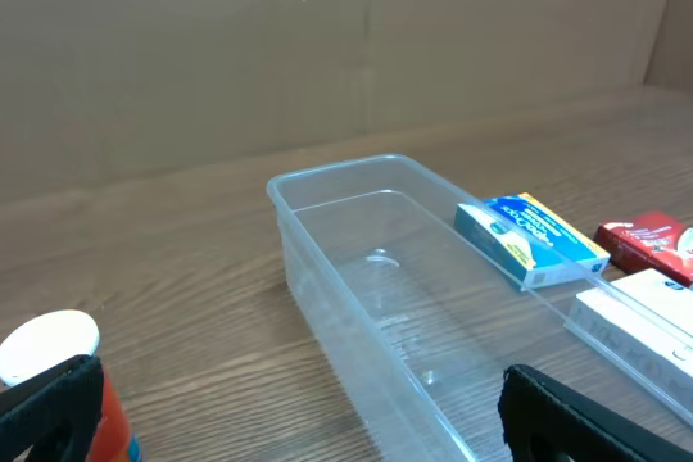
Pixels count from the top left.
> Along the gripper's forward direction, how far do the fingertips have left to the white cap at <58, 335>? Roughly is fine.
Still 5 cm.
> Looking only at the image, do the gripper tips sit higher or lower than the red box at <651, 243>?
In the image, the gripper tips appear lower than the red box at <651, 243>.
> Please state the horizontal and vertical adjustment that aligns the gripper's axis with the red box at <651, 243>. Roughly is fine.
It's 31 cm right and 10 cm down in the gripper's frame.
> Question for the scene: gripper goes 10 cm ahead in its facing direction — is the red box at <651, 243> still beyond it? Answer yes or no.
Yes
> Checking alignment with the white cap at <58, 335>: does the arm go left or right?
It's left for the white cap at <58, 335>.
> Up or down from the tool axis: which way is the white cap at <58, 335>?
Move down.
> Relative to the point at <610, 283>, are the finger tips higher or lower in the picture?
In the picture, the finger tips appear lower than the point at <610, 283>.
